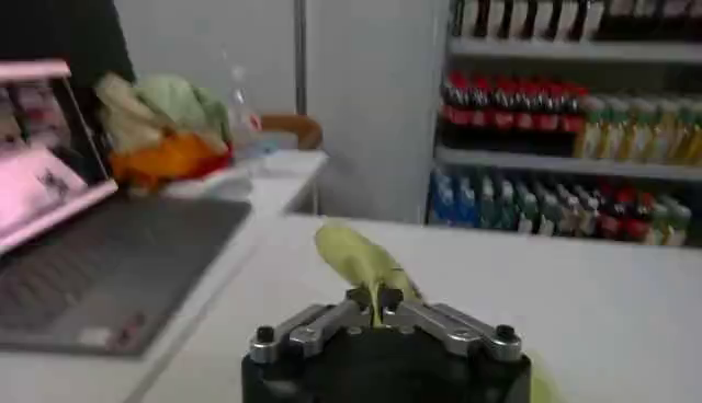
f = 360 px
Is point [34, 211] or point [83, 70] the nearer one?
point [34, 211]

What's the depth to point [388, 111]? Answer in cm.
around 180.7 cm

Can you tell how far point [678, 58] is from the camera? Answer in cm.
around 105.7 cm

